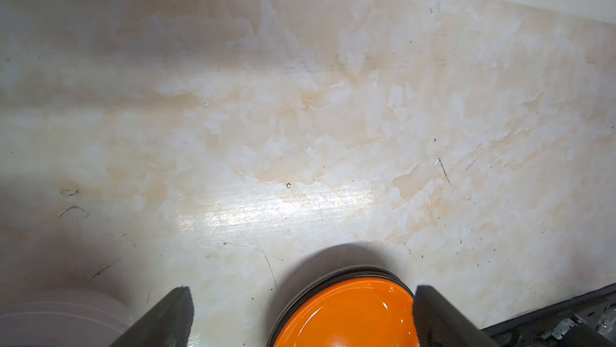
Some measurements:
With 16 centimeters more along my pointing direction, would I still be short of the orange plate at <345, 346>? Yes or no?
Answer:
No
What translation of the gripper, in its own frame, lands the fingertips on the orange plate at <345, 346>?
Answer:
49 millimeters right / 185 millimeters down / 89 millimeters forward
